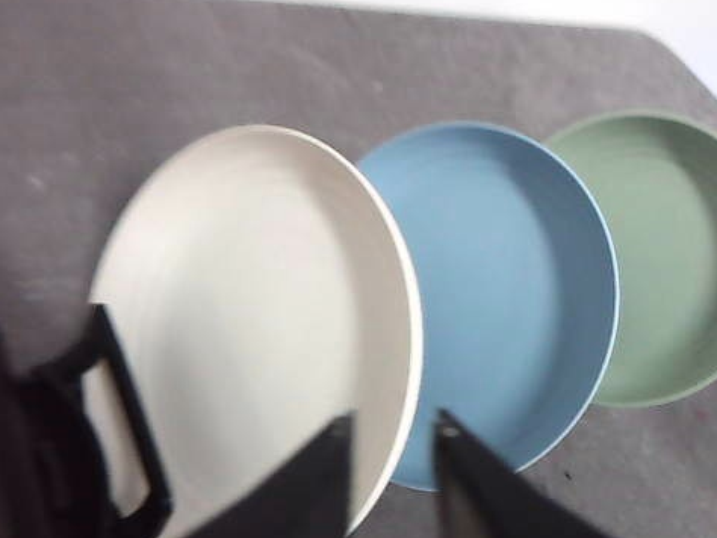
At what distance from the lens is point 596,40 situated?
38.10 inches

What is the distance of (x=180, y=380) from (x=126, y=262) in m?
0.070

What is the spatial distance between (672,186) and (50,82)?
457mm

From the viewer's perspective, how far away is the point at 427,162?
1.353ft

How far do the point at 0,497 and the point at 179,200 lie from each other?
168mm

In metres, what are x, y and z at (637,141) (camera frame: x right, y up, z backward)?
(0.197, 0.090, -0.480)

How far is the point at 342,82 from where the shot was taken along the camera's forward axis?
2.195ft

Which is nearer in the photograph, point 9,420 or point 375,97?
point 9,420

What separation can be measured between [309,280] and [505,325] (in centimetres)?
12.9

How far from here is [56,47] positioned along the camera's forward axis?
55.9 cm

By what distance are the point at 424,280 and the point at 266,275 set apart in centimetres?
12.4

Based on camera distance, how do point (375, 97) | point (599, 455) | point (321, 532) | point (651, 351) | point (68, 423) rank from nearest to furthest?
point (321, 532)
point (68, 423)
point (651, 351)
point (599, 455)
point (375, 97)

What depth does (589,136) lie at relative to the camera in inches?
19.39

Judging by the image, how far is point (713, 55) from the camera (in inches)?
44.55

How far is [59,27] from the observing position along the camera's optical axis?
575 millimetres

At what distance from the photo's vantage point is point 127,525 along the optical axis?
0.325 metres

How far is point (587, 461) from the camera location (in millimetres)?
479

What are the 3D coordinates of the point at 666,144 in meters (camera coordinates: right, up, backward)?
(0.212, 0.086, -0.469)

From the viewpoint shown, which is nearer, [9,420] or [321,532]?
[321,532]

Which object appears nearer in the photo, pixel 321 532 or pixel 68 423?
pixel 321 532

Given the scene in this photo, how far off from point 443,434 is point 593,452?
418mm

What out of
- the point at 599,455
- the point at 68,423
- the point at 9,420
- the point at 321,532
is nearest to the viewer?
the point at 321,532

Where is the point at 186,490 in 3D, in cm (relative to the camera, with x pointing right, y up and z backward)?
(-8.0, -10.3, -32.1)
